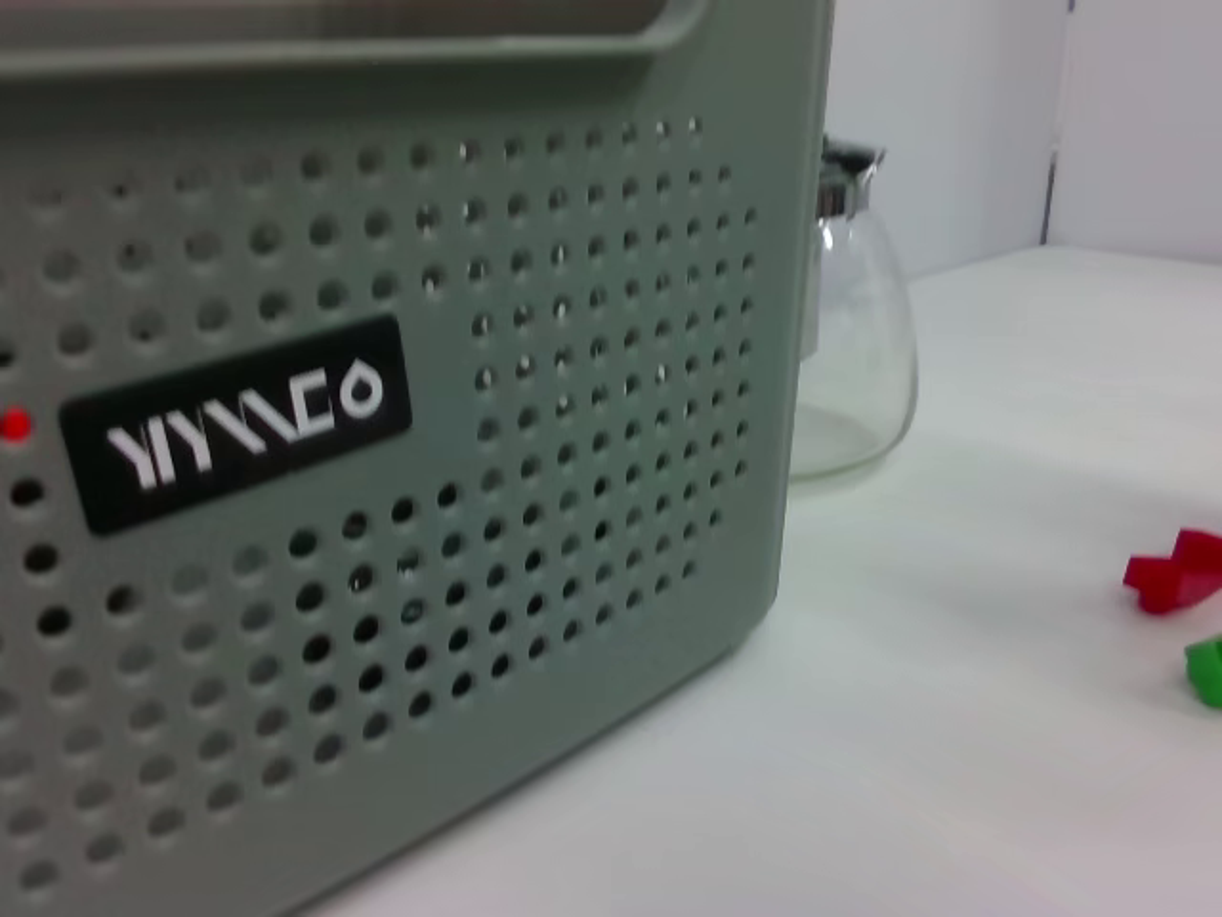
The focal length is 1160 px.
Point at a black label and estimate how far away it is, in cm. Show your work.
Position in the image: (172, 444)
Edges: (75, 471), (405, 382)
Size in the image = √((405 − 75)² + (471 − 382)²) = 342 px
Physical size ≈ 5.7 cm
Distance = focal length × physical size / size in the image = 1160 × 5.7 / 342 = 19.3 cm
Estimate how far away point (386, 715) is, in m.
0.225
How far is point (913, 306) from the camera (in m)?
0.715
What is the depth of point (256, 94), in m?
0.175
